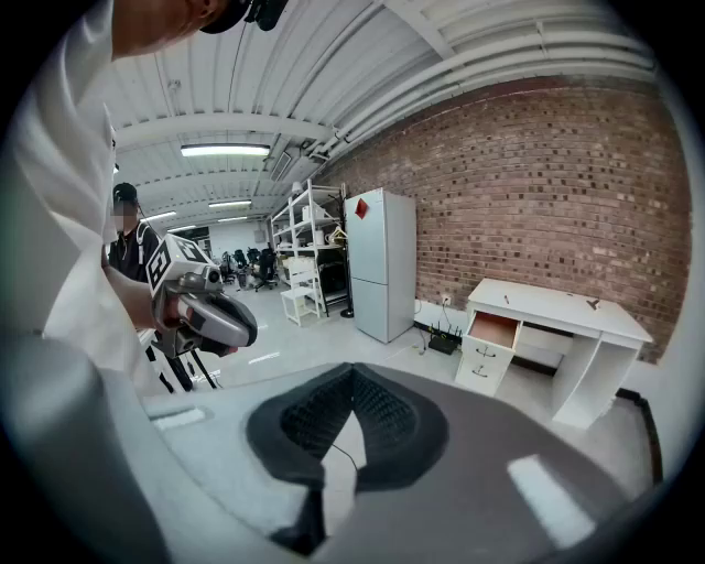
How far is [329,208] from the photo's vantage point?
10.110 feet

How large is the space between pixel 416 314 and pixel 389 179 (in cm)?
175.2

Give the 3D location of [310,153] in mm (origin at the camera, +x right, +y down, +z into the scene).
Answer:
(-765, -2220, 2426)

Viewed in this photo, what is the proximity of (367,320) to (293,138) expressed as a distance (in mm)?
3165

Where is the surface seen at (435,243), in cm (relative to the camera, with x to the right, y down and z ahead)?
(87.4, -39.4, 164.6)

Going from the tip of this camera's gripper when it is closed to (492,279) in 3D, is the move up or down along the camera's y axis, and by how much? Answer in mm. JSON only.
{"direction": "up", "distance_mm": 67}

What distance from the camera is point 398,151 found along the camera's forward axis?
1.68 metres

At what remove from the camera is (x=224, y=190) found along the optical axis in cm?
364.9

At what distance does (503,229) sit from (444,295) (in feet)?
2.91

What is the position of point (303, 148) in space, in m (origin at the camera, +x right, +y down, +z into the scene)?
(-0.913, -2.403, 2.460)

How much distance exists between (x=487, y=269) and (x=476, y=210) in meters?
0.54

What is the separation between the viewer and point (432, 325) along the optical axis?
5.902ft

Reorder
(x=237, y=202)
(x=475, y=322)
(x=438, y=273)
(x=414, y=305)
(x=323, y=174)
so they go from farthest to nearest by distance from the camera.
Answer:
(x=237, y=202) → (x=323, y=174) → (x=414, y=305) → (x=438, y=273) → (x=475, y=322)

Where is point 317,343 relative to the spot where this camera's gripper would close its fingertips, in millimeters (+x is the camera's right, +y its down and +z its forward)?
(-410, 668, 1717)

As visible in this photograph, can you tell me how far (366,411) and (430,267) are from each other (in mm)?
1881

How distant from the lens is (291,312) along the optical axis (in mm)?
2635

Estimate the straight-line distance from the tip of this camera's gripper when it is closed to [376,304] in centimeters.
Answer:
160.4

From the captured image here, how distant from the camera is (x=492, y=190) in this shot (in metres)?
1.07

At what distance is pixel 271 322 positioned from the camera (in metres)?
2.35

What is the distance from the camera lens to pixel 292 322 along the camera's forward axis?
2334 millimetres

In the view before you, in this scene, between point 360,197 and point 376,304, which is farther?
point 376,304

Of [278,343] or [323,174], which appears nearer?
[278,343]

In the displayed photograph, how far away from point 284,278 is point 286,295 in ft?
6.43

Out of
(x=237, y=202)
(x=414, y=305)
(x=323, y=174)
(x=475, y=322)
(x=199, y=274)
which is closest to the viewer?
(x=199, y=274)

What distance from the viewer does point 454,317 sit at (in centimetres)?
157.9

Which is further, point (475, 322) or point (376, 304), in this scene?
point (376, 304)

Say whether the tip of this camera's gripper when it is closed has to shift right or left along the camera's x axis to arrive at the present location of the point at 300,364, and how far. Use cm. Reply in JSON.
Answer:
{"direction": "left", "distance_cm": 52.1}
